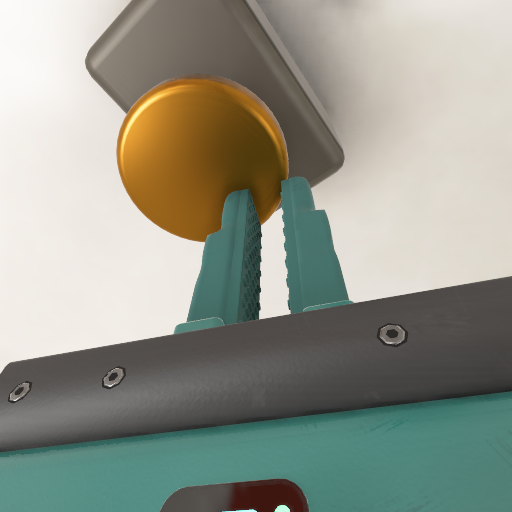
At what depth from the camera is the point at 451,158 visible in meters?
0.304

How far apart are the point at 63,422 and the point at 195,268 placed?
32.7 cm

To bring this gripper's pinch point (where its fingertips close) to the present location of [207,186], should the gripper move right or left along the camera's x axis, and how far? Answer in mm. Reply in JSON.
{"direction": "left", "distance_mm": 26}

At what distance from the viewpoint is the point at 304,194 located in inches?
5.08

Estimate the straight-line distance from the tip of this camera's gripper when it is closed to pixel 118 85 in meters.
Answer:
0.115

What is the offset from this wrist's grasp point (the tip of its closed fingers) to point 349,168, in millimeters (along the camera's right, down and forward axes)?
(75, -55, 161)

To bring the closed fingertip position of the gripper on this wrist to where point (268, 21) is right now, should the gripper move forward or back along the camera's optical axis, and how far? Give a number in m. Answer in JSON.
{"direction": "forward", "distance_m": 0.085}

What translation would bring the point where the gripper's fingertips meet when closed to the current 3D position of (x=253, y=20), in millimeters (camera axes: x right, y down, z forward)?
(-7, -95, 26)

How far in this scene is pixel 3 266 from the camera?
0.395 metres

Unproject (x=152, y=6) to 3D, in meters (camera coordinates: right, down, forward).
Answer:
(-0.050, -0.120, 0.172)

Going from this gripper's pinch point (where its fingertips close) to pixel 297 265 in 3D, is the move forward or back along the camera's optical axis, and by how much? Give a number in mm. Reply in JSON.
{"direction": "back", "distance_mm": 52}

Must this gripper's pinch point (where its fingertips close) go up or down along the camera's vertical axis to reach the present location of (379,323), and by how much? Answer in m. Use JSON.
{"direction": "down", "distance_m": 0.033}

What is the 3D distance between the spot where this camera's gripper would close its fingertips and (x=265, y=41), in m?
0.093

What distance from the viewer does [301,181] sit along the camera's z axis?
0.137 meters

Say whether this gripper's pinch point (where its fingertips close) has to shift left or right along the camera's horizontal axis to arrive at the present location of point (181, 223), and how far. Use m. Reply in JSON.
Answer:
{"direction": "left", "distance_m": 0.039}

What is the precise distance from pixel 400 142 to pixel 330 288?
25.4 centimetres

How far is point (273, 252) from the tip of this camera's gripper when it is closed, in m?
0.220

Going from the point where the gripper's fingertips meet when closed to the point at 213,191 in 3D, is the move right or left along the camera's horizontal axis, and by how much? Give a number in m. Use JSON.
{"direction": "left", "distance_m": 0.024}

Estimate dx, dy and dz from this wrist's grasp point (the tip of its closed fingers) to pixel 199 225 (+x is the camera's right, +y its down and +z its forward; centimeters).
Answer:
(-3.1, 0.8, 0.8)

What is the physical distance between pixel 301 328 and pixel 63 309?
0.444 m
